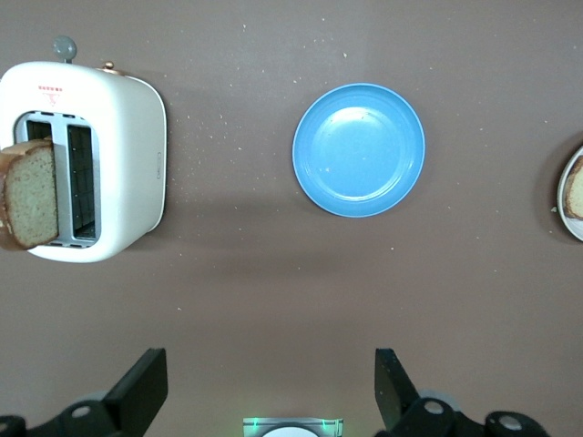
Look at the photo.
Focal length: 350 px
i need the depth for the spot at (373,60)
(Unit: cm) 51.4 centimeters
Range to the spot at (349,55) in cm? 51.0 centimeters
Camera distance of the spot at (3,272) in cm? 57.8 centimeters
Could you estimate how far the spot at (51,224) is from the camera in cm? 38.9 centimeters
